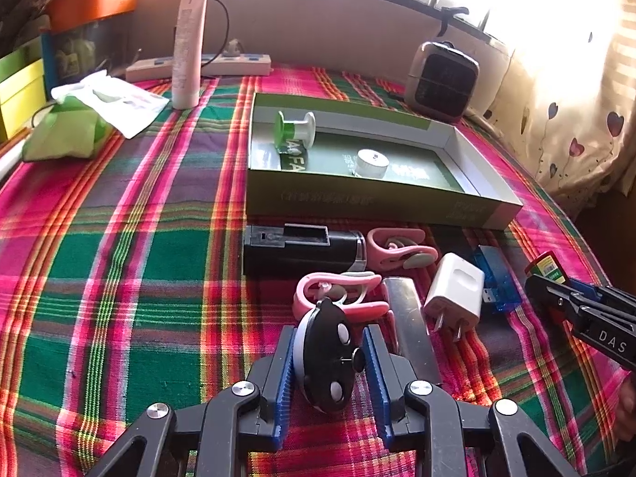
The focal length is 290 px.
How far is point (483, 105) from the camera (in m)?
0.569
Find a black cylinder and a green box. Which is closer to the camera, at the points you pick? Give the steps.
Black cylinder: at (301, 251), depth ≈ 14.6 cm
Green box: at (376, 202), depth ≈ 18.9 cm
Comparison: 14.6 < 18.9
Closer: black cylinder
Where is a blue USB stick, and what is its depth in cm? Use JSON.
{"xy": [499, 281], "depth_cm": 17.6}
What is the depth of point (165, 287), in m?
0.135
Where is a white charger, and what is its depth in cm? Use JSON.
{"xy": [455, 297], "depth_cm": 14.8}
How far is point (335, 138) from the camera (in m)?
0.273
